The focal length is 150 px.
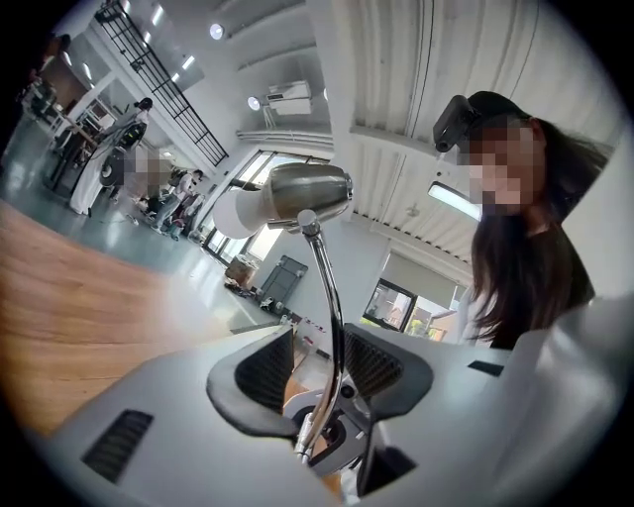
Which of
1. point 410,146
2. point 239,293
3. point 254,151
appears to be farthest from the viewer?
point 254,151

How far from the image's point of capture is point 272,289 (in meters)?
2.936

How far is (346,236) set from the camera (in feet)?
10.411

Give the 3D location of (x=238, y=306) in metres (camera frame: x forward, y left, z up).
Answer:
(2.093, 1.220, -0.838)

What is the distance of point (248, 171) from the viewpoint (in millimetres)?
5029

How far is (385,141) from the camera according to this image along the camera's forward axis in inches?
50.93

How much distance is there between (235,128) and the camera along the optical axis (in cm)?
473.1

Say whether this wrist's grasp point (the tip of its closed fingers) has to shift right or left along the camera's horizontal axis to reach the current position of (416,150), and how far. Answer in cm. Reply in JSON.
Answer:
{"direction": "right", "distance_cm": 101.5}

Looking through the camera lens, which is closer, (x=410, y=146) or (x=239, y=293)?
(x=410, y=146)

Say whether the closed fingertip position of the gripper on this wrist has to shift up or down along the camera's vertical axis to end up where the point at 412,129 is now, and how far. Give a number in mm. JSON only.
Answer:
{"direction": "up", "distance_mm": 1351}

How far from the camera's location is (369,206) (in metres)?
2.766

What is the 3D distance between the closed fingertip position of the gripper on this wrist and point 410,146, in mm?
1876

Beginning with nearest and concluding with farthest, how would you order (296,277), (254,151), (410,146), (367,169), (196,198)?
(410,146) → (367,169) → (296,277) → (196,198) → (254,151)

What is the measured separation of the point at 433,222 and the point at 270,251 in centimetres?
329.5

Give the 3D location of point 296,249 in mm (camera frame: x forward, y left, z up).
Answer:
(3260, 446, 78)

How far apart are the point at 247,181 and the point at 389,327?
19.763ft

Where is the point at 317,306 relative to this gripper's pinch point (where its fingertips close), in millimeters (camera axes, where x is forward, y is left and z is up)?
(2680, -1, -990)

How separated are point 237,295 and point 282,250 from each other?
136.3cm

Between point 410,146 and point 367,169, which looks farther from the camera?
point 367,169

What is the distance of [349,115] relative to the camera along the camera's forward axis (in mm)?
1231

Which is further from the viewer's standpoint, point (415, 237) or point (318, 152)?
point (318, 152)

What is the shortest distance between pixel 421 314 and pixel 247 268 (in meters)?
3.923

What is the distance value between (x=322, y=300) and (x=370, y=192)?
2.178m

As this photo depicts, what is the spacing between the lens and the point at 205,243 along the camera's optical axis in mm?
4232

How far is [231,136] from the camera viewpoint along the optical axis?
4840 mm

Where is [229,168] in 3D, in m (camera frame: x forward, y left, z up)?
(4.856, 3.382, 3.242)

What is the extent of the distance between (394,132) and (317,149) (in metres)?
3.726
